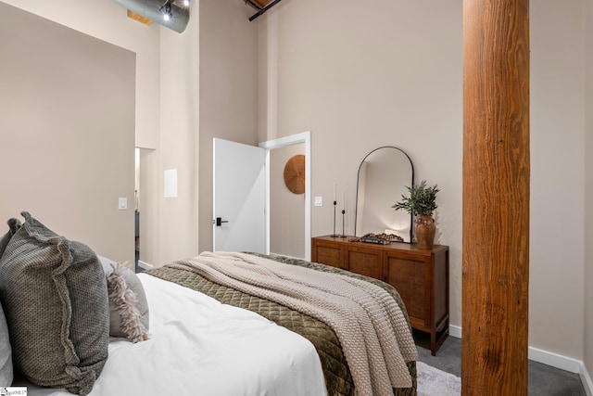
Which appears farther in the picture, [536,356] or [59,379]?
[536,356]

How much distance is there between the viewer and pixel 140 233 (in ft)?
15.7

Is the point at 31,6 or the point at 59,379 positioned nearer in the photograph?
the point at 59,379

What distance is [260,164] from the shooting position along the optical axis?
423cm

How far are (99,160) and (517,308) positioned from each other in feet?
10.7

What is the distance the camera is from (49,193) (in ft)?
7.98

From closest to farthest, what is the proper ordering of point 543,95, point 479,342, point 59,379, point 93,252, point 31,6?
point 59,379
point 93,252
point 479,342
point 543,95
point 31,6

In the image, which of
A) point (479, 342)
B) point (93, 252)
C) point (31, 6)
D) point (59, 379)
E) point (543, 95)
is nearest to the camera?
point (59, 379)

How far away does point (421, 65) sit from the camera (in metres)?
2.75

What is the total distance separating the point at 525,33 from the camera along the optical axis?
1.02m

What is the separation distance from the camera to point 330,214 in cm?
345

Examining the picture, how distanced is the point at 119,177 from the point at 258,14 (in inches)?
122

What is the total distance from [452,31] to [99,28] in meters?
4.42

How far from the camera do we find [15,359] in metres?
0.75

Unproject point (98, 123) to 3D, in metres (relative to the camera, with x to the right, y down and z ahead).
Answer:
(-1.90, -0.71, 2.71)

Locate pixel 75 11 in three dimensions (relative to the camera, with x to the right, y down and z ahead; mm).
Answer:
(-2914, -2456, 3719)

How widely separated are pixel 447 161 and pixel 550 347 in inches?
62.7

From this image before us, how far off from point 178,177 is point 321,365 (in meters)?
3.55

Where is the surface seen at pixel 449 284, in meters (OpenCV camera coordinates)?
(1.38, 0.77, 2.53)

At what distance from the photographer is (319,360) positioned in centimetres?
103

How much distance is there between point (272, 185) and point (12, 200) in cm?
350

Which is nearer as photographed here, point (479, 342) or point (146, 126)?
point (479, 342)

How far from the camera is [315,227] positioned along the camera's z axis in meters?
3.62
